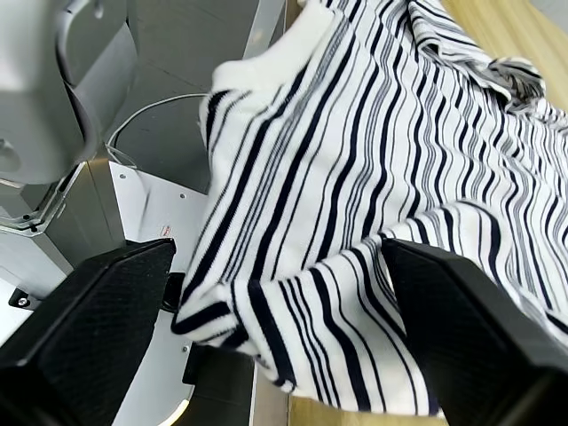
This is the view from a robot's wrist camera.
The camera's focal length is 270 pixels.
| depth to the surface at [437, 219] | 11.8 cm |
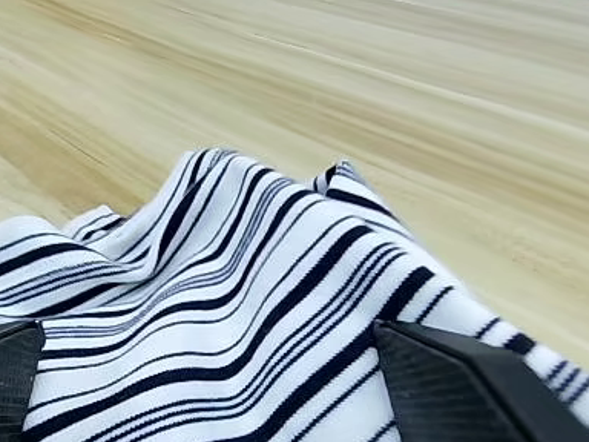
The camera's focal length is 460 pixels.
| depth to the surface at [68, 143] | 26.0 cm |
